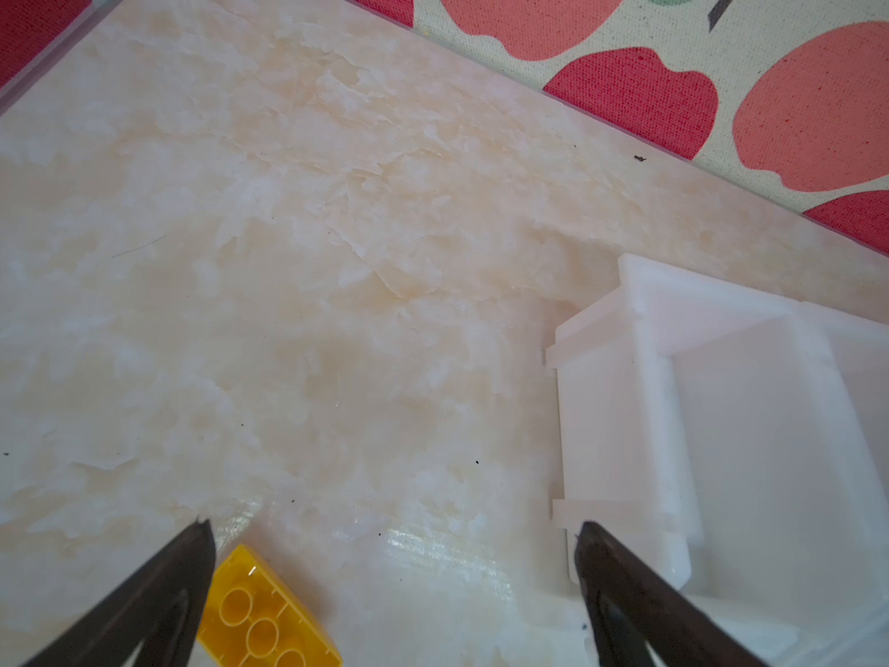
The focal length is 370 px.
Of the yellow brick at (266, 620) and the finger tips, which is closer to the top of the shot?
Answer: The finger tips
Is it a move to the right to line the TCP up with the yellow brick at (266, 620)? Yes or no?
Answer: No
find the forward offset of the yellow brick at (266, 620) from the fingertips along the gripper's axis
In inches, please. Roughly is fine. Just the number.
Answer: 1
